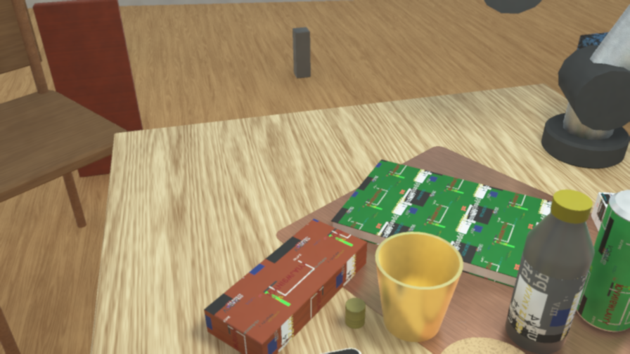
Say how far pixel (62, 152) is from the book at pixel (445, 214).
947 millimetres.

camera to pixel (271, 293) distance pls
551 millimetres.

What depth does the camera see the bottle at pixel (551, 275) at?
478 millimetres.

Which sits in front relative to the camera, the book at pixel (445, 214) or the box at pixel (285, 289)?
The box.

please estimate depth for the cylinder at pixel (355, 312)
542 millimetres.

Would you say pixel (382, 185) or pixel (529, 315) is farther from the camera?
Pixel (382, 185).

